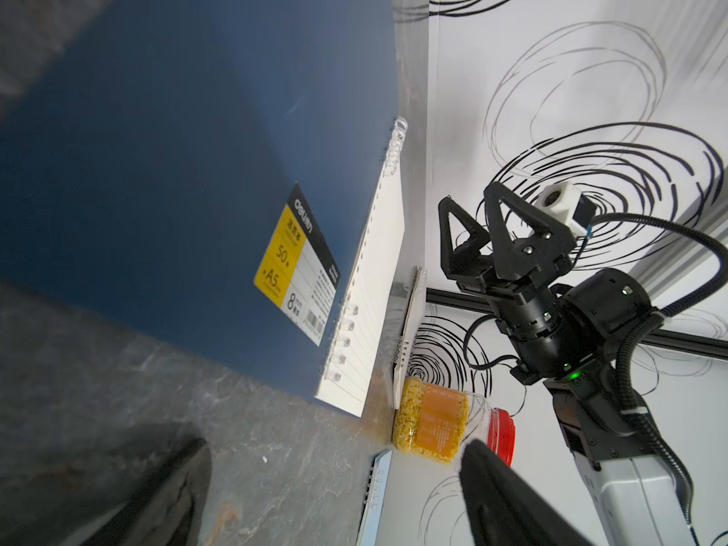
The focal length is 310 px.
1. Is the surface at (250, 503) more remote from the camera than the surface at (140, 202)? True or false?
true
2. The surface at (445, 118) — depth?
Roughly 0.474 m.
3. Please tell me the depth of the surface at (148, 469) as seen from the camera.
0.071 m or so.
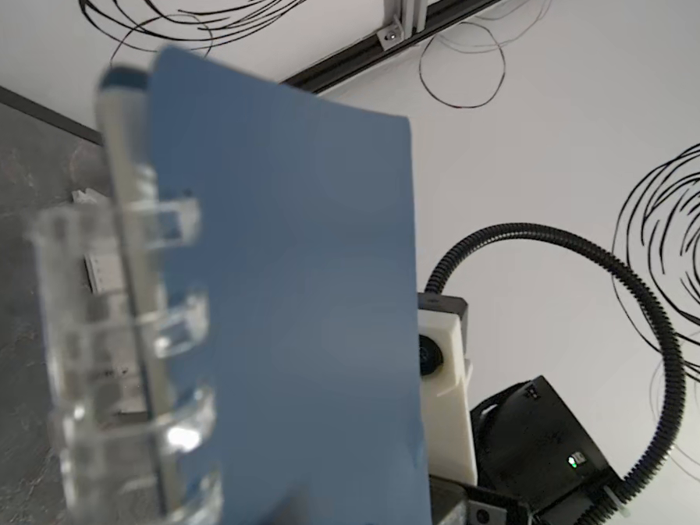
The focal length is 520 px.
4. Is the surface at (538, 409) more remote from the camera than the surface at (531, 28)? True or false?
false
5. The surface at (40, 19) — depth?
Roughly 0.424 m.
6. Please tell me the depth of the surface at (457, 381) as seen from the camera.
0.242 m or so.
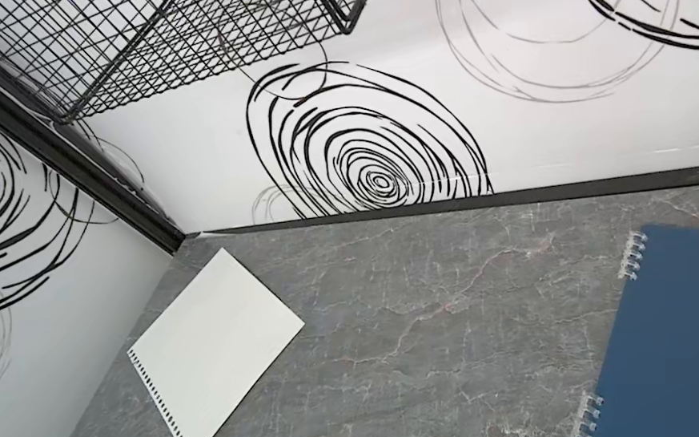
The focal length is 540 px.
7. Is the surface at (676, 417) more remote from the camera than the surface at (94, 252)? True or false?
false
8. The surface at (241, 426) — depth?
Roughly 0.607 m.
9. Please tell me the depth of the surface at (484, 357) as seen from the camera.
0.471 m or so.
